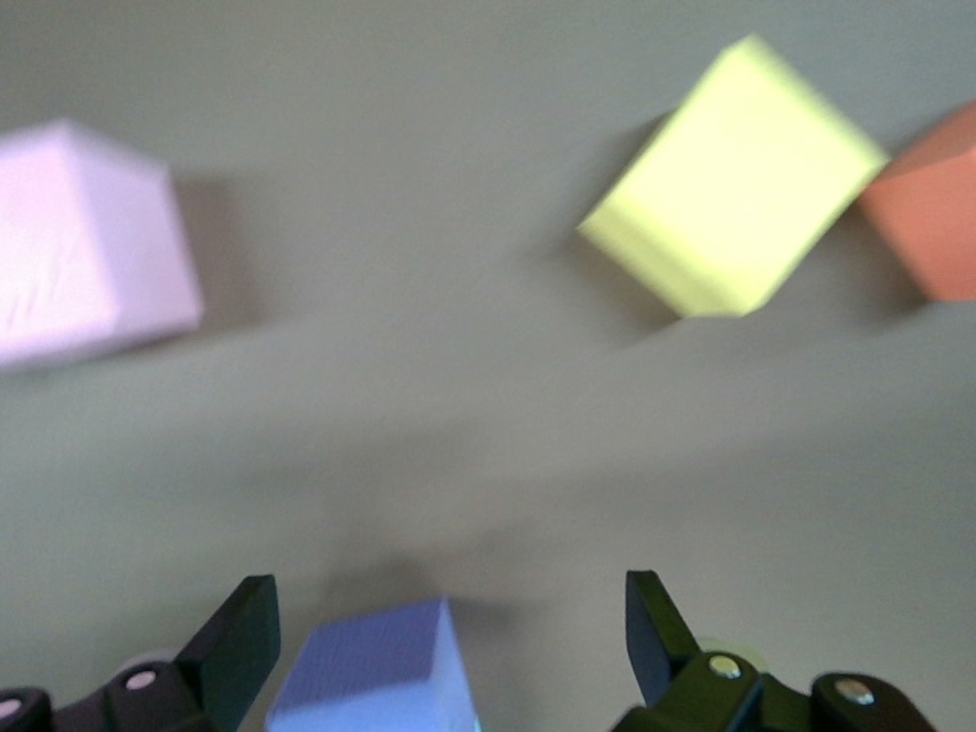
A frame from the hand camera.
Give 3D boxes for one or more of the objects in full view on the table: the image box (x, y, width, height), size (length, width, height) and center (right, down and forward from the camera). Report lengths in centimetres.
1. yellow cube: [580, 35, 308, 281], [11.3, 6.9, 6.0], [9.5, -7.2, 21.3] cm

